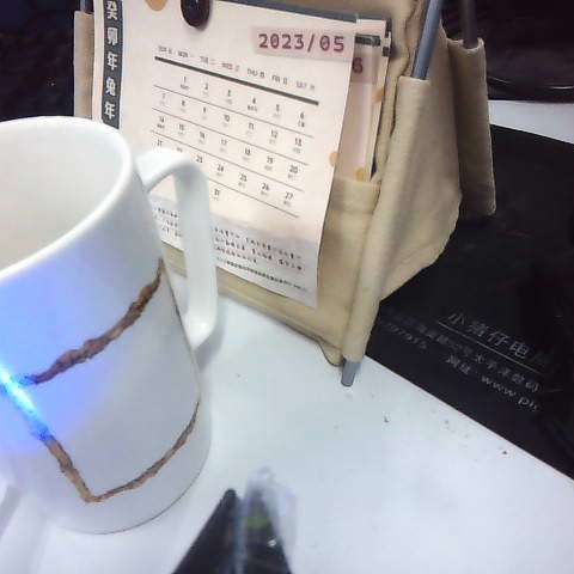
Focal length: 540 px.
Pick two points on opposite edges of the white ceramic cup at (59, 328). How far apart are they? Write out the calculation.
Physical span ≈ 13.1 cm
Endpoints: (59, 117), (59, 521)
Span in pixels = 521 - 117 = 404 px
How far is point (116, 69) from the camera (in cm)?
26.9
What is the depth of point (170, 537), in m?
0.19
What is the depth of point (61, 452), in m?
0.15
